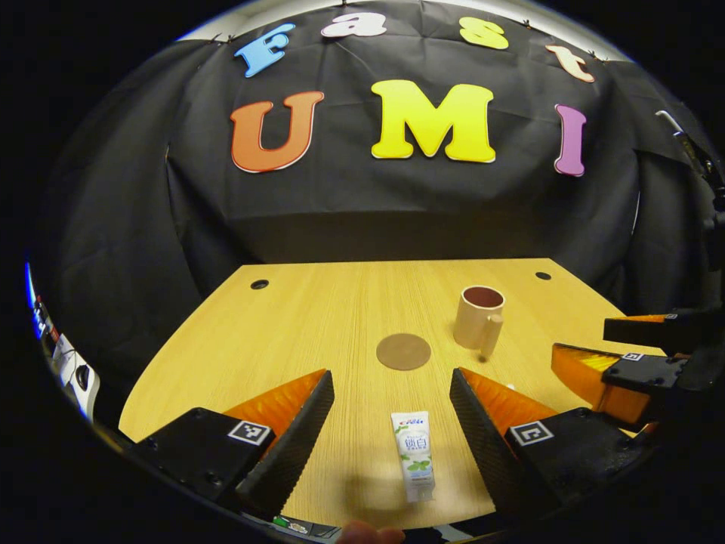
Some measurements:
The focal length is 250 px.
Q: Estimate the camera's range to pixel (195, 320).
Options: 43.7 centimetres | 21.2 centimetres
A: 43.7 centimetres
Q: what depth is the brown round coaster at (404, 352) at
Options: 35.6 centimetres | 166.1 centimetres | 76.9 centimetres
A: 35.6 centimetres
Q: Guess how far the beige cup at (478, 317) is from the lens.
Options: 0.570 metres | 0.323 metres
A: 0.323 metres
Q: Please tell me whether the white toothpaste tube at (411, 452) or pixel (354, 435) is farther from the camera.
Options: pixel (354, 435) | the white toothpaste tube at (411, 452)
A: pixel (354, 435)
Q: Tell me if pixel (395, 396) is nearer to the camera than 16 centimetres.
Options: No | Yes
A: No
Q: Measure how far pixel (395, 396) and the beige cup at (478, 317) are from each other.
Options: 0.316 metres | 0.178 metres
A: 0.178 metres
